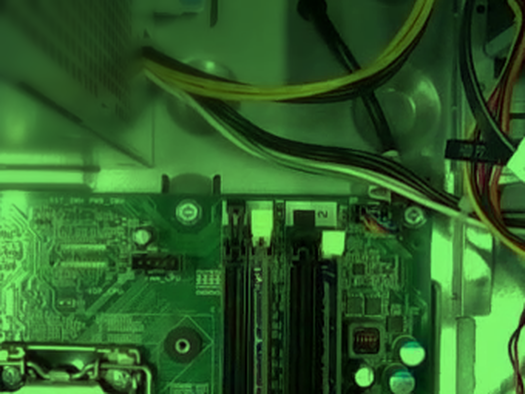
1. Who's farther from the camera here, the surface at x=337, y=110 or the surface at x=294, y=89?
the surface at x=337, y=110
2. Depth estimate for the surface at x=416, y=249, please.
around 20.0 cm
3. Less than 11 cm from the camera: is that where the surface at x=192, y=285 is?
no
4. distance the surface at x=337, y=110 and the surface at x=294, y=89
around 3.7 cm
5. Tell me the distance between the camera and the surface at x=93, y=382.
around 19.0 cm
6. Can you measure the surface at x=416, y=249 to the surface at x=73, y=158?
around 11.1 cm
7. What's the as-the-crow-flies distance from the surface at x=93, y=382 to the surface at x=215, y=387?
around 3.9 cm
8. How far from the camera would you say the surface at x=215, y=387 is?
around 19.5 cm
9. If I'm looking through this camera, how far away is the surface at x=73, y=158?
around 18.0 cm
